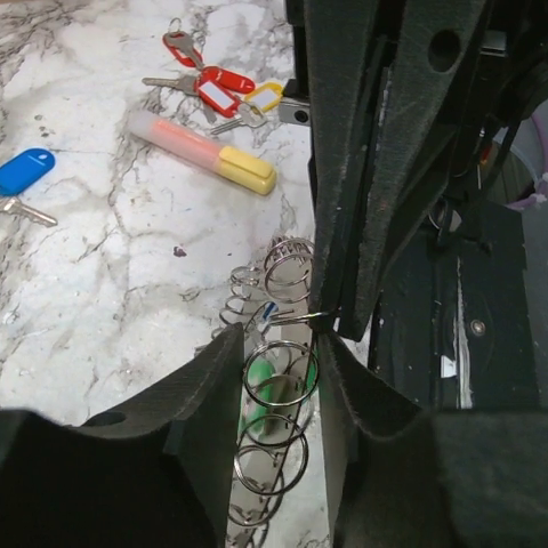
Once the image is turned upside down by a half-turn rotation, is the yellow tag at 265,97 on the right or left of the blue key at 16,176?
left
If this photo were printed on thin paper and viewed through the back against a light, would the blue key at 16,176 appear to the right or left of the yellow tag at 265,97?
right
